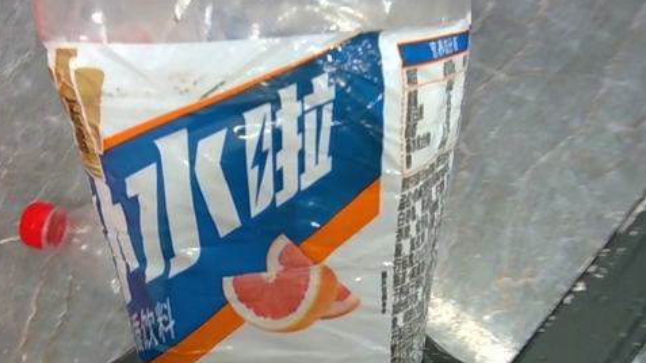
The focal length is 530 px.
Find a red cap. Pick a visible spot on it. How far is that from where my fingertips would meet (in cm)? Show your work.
Where the fingertips would meet: at (287, 327), depth: about 14.9 cm
Red cap: at (41, 222), depth: about 34.4 cm
Forward = object depth - fingertip depth = 34.4 - 14.9 = 19.5 cm
Right of the fingertips: about -16.3 cm
Down from the fingertips: about -4.2 cm
Straight-line distance = sqrt(forward^2 + right^2 + down^2) = sqrt(19.5^2 + (-16.3)^2 + (-4.2)^2) = 25.8 cm
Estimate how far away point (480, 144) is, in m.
0.394
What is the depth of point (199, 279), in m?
0.080
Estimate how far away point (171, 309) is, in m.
0.083
